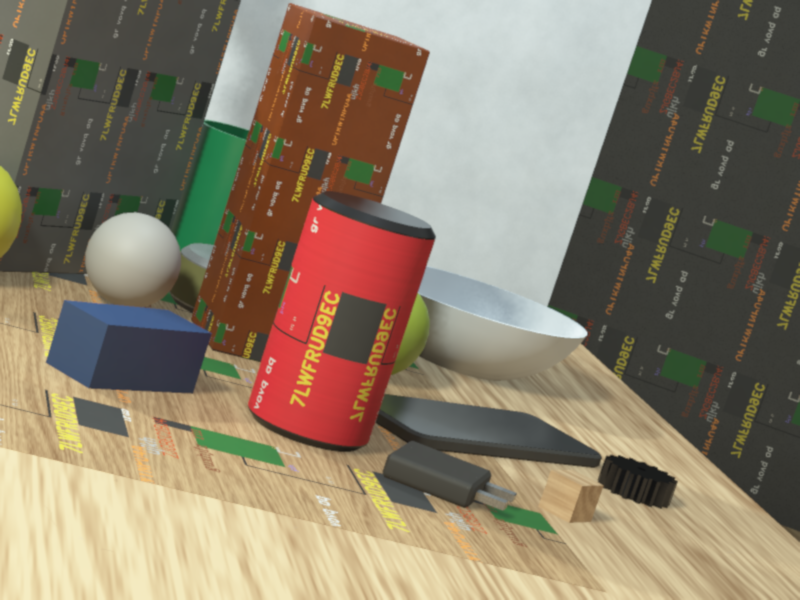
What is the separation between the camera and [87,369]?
37.56 inches

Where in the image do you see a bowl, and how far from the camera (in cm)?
(490, 339), 124.7 cm

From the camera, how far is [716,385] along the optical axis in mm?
4210

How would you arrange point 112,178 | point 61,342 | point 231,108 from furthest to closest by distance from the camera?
point 231,108 → point 112,178 → point 61,342

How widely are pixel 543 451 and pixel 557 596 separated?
0.25m

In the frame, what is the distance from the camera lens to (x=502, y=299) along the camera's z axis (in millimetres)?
1385

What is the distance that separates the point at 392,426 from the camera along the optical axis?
1061mm

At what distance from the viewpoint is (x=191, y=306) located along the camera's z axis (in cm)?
119.9

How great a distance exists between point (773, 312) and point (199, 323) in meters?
3.15

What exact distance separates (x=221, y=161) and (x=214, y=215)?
3.6cm

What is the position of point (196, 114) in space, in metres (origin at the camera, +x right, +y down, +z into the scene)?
(-0.132, -0.120, 1.255)

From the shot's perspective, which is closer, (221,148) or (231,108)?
(221,148)

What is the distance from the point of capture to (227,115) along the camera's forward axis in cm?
162.8

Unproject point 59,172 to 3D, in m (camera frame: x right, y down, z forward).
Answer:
(-0.204, -0.076, 1.157)

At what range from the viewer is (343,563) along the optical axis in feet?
2.66

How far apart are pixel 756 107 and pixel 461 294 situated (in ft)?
9.43

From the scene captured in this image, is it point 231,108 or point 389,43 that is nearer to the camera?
point 389,43

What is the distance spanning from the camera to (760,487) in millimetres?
4207

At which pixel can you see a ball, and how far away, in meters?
[133,260], 1.128 meters
